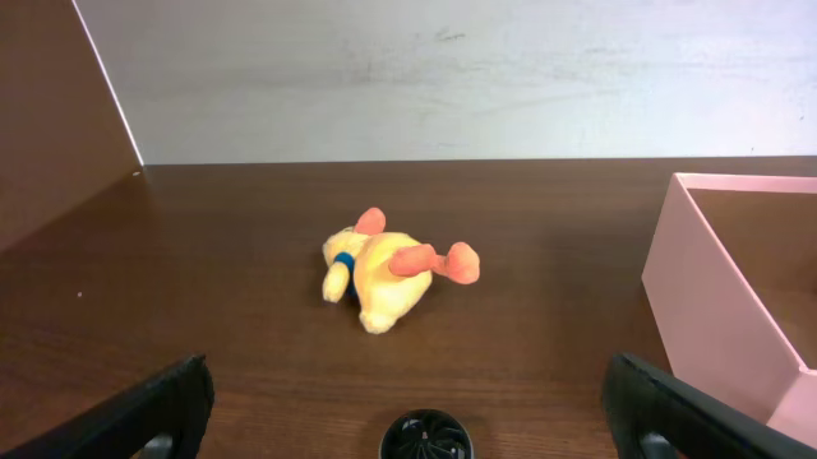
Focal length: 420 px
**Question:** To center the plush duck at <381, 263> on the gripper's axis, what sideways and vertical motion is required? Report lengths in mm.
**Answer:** left by 22 mm / down by 91 mm

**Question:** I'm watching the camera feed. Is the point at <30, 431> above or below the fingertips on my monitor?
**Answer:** below

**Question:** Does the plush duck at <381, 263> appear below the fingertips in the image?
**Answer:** no

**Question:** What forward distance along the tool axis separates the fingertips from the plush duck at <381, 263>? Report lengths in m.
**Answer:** 0.204 m

